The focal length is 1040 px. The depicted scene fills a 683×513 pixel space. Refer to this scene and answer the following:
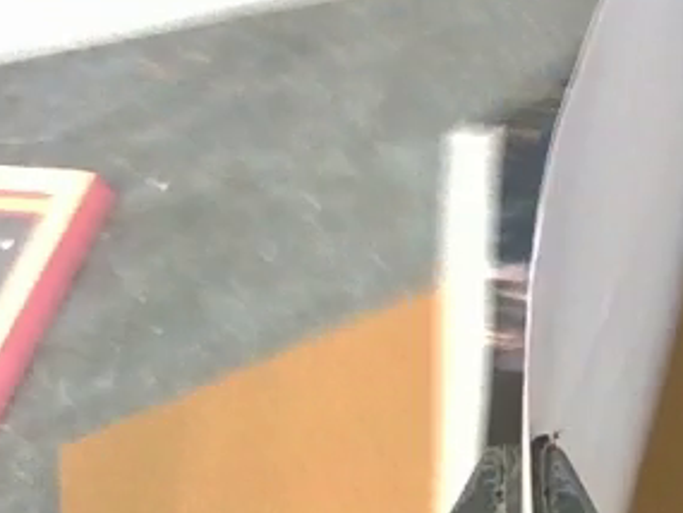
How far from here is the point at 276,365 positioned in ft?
1.592

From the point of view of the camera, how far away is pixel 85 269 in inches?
22.92

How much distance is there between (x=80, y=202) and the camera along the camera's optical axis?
600 mm

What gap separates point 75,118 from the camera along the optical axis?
66.1 cm

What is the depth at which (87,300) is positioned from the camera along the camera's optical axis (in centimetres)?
56.7

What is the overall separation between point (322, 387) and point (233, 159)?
0.537 feet

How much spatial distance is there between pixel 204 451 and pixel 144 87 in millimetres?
260

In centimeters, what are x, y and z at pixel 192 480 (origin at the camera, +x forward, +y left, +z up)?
(46.9, 6.3, -10.0)

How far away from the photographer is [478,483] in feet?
0.398

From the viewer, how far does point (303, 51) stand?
1.984 feet

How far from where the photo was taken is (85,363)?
54.2 cm

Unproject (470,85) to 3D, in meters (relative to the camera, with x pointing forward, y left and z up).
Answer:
(0.533, -0.067, 0.086)

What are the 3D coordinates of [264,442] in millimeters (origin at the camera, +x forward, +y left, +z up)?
(464, 32, -82)

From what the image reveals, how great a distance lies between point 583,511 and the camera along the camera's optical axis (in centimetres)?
10.8
